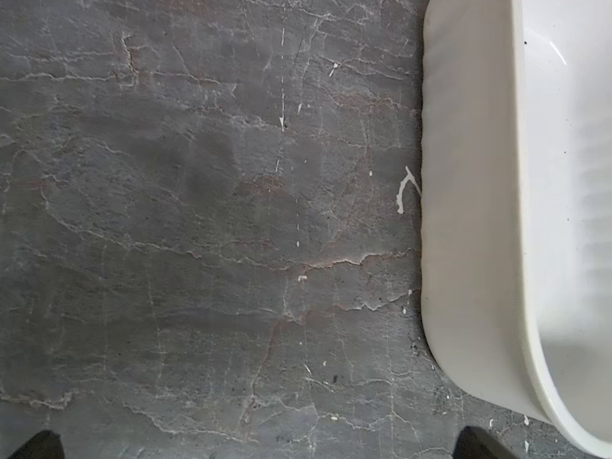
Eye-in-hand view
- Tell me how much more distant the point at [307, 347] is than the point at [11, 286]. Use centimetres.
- about 5.2 centimetres
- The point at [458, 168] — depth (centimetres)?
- about 19.7 centimetres
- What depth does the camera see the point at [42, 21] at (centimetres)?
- about 14.7 centimetres
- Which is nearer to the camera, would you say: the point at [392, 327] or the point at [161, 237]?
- the point at [161, 237]
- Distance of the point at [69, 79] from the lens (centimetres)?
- about 14.9 centimetres
